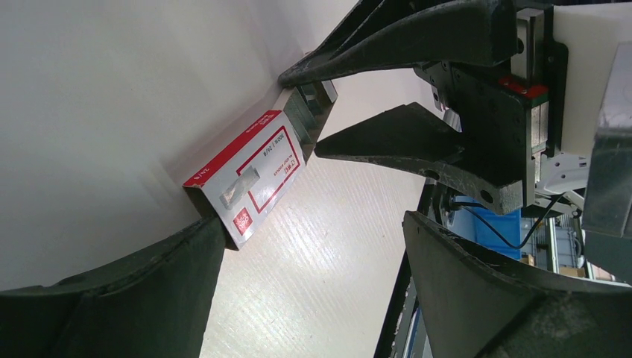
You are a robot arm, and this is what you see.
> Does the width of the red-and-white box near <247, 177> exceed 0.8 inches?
Yep
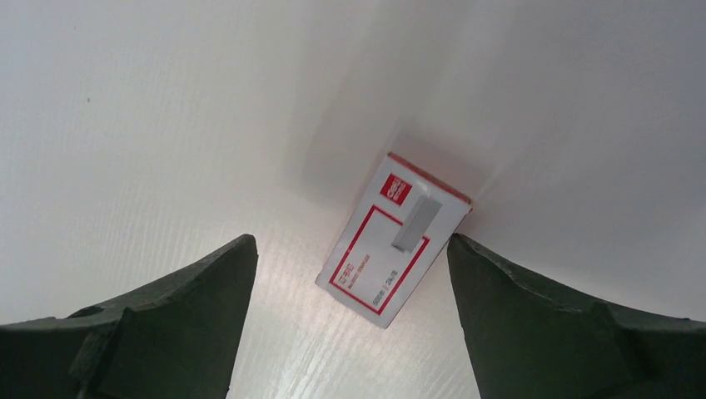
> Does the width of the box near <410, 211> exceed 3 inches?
Nope
